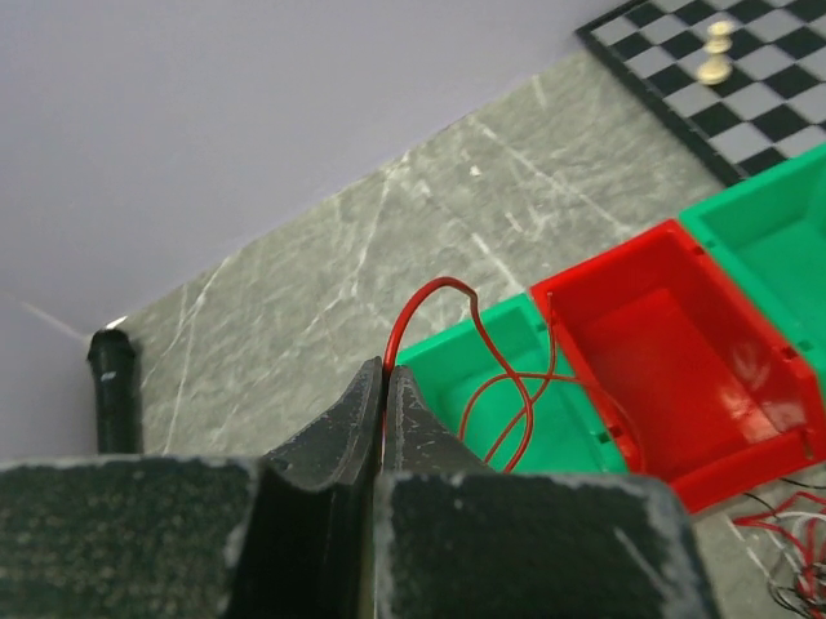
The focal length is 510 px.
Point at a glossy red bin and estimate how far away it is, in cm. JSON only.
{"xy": [710, 405], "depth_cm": 37.4}
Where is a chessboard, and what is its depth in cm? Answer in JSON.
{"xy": [762, 119], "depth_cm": 44.7}
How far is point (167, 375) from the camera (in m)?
0.59
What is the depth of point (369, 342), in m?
0.51
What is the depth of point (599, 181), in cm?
50.3
